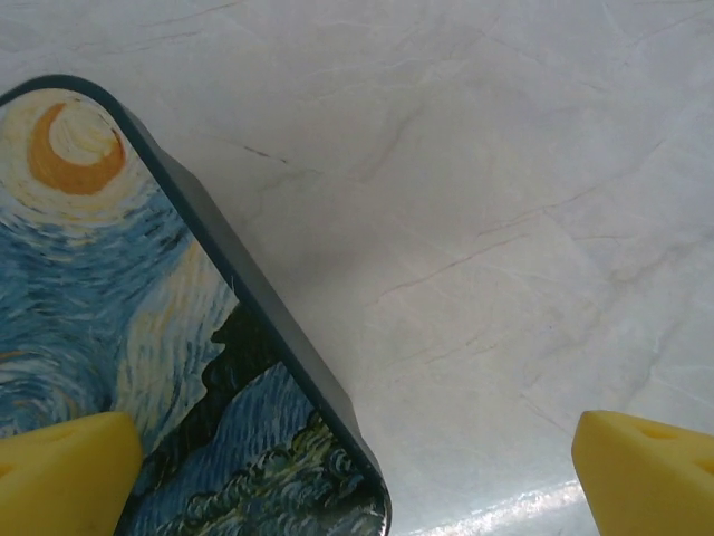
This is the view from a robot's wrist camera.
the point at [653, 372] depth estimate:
0.182m
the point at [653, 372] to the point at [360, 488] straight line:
0.151m
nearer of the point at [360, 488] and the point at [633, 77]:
The point at [360, 488]
